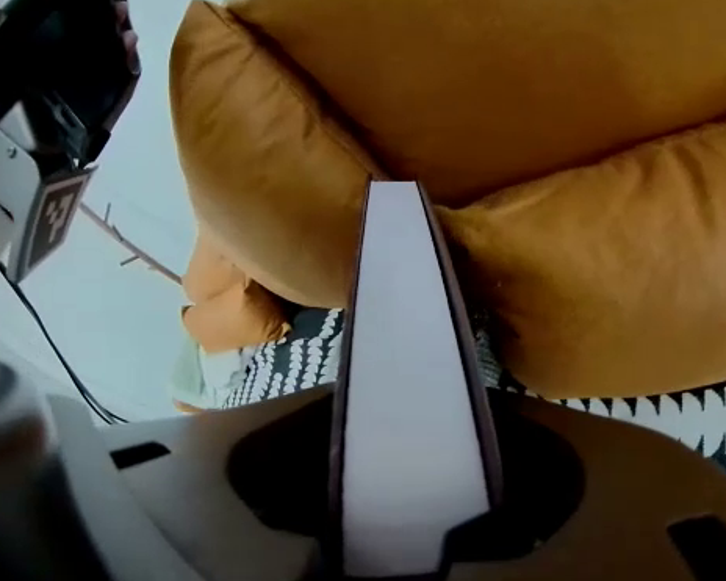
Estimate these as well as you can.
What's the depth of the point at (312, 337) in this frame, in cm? about 50.7 cm
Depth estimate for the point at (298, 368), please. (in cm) about 49.8 cm
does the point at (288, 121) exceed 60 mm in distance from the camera yes
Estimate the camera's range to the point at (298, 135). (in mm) about 143 mm
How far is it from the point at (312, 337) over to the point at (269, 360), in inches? about 6.3 in
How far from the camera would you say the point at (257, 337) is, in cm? about 58.5 cm
